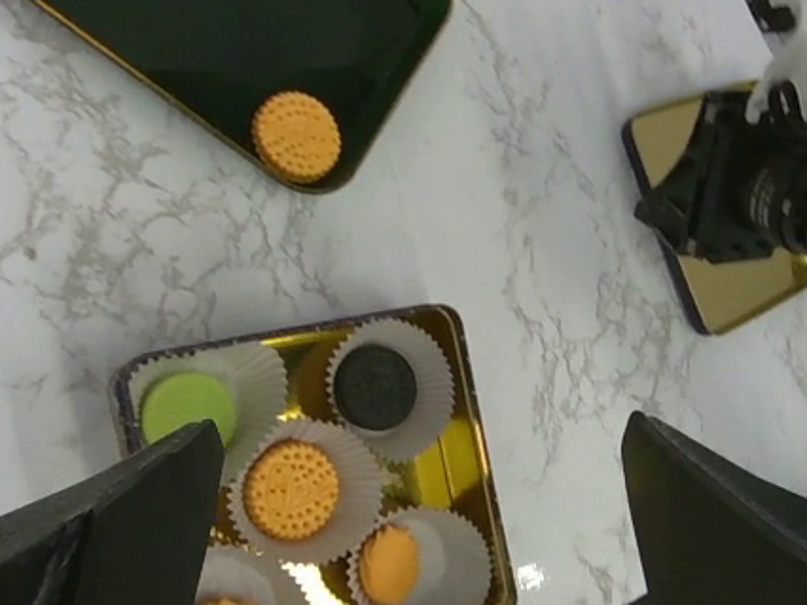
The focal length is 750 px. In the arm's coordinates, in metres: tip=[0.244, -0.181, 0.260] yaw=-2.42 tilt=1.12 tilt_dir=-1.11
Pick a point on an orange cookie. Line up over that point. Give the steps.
Orange cookie: at (290, 492)
Where the gripper would land: (181, 460)
Offset right in the picture ≈ 0.051 m
Offset up in the picture ≈ -0.015 m
Picture right, in the arm's axes = (cos(yaw), sin(yaw)) = (cos(-2.42), sin(-2.42)) = (-0.751, -0.661)
Picture up, in the arm's axes = (-sin(yaw), cos(yaw)) = (0.661, -0.751)
Move = offset right × picture right + offset up × picture up = 0.051 × (-0.751, -0.661) + (-0.015) × (0.661, -0.751) = (-0.048, -0.022) m
Goal = tip + move = (0.244, -0.181) + (-0.048, -0.022) = (0.196, -0.203) m
Length of the move = √((-0.048)² + (-0.022)²) = 0.053 m
Already lined up (within 0.02 m)? 0.053 ≥ 0.02, so no
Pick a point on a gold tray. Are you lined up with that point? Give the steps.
Gold tray: at (449, 475)
Where the gripper would land: (181, 460)
Offset right in the picture ≈ 0.141 m
Offset up in the picture ≈ -0.007 m
Picture right, in the arm's axes = (cos(yaw), sin(yaw)) = (cos(-2.42), sin(-2.42)) = (-0.751, -0.661)
Picture up, in the arm's axes = (-sin(yaw), cos(yaw)) = (0.661, -0.751)
Move = offset right × picture right + offset up × picture up = 0.141 × (-0.751, -0.661) + (-0.007) × (0.661, -0.751) = (-0.111, -0.088) m
Goal = tip + move = (0.244, -0.181) + (-0.111, -0.088) = (0.133, -0.269) m
Length of the move = √((-0.111)² + (-0.088)²) = 0.142 m
Lined up (within 0.02 m)? 0.142 ≥ 0.02, so no
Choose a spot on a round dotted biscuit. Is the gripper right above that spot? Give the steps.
Round dotted biscuit: at (294, 128)
Where the gripper would land: (181, 460)
Offset right in the picture ≈ 0.045 m
Offset up in the picture ≈ 0.176 m
Picture right, in the arm's axes = (cos(yaw), sin(yaw)) = (cos(-2.42), sin(-2.42)) = (-0.751, -0.661)
Picture up, in the arm's axes = (-sin(yaw), cos(yaw)) = (0.661, -0.751)
Move = offset right × picture right + offset up × picture up = 0.045 × (-0.751, -0.661) + 0.176 × (0.661, -0.751) = (0.083, -0.162) m
Goal = tip + move = (0.244, -0.181) + (0.083, -0.162) = (0.327, -0.343) m
Length of the move = √(0.083² + (-0.162)²) = 0.182 m
Lined up (within 0.02 m)? 0.182 ≥ 0.02, so no
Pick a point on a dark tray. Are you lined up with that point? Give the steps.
Dark tray: at (228, 14)
Where the gripper would land: (181, 460)
Offset right in the picture ≈ 0.007 m
Offset up in the picture ≈ 0.239 m
Picture right, in the arm's axes = (cos(yaw), sin(yaw)) = (cos(-2.42), sin(-2.42)) = (-0.751, -0.661)
Picture up, in the arm's axes = (-sin(yaw), cos(yaw)) = (0.661, -0.751)
Move = offset right × picture right + offset up × picture up = 0.007 × (-0.751, -0.661) + 0.239 × (0.661, -0.751) = (0.153, -0.184) m
Goal = tip + move = (0.244, -0.181) + (0.153, -0.184) = (0.397, -0.365) m
Length of the move = √(0.153² + (-0.184)²) = 0.239 m
Lined up (within 0.02 m)? 0.239 ≥ 0.02, so no
